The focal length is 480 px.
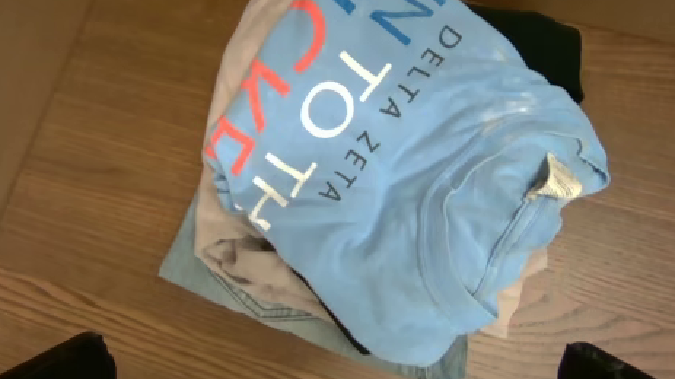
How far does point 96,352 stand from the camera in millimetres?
90

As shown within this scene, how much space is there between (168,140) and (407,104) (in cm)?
25.7

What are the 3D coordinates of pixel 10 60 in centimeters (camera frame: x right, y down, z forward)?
(-29.3, -11.6, 42.0)

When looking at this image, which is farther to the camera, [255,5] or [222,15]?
[222,15]

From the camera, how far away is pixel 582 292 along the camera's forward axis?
1.303 feet

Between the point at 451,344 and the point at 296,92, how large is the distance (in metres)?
0.204

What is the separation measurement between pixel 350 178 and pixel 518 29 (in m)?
0.162

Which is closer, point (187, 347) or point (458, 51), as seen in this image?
point (458, 51)

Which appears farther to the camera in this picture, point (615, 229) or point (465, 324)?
point (615, 229)

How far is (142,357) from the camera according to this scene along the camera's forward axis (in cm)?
41.8

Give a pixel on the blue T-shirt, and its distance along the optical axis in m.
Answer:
(422, 178), 0.307 m

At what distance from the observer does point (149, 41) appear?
1.598 feet

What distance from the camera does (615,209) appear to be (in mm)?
409

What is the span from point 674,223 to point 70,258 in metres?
0.543

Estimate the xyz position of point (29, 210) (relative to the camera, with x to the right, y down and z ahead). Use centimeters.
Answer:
(-30.1, 2.1, 45.8)

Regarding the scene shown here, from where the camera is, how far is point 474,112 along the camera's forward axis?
308mm

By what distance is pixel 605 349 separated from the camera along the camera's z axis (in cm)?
38.6

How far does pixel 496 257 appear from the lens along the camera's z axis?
0.292 m
